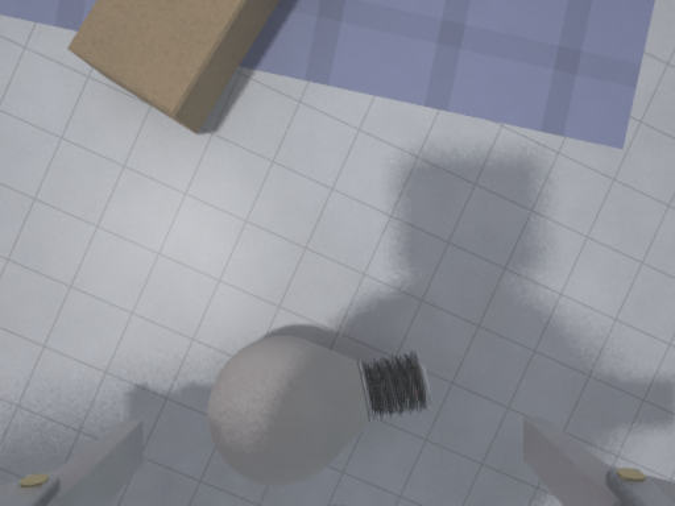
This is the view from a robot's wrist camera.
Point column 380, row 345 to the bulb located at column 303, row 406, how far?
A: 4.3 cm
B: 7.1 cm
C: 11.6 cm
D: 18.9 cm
A: 4.3 cm
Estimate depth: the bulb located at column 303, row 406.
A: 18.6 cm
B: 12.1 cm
B: 12.1 cm
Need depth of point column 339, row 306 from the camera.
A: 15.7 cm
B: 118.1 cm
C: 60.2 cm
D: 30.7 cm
A: 15.7 cm
